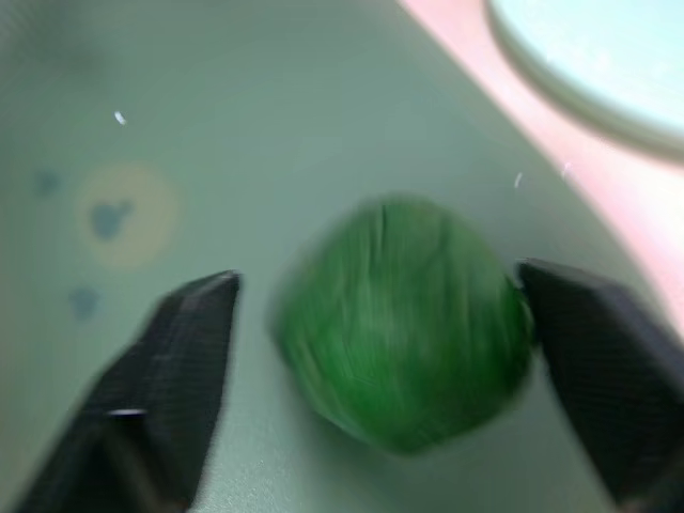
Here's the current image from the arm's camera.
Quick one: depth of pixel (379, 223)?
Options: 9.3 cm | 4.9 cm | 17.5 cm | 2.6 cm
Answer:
9.3 cm
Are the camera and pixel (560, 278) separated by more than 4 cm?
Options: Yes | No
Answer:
Yes
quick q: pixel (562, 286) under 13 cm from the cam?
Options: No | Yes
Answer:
Yes
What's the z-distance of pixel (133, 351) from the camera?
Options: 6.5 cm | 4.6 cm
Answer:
6.5 cm
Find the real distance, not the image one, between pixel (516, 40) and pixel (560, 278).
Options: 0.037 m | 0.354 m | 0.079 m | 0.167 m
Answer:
0.167 m
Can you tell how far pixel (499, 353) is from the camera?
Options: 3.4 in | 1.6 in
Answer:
3.4 in
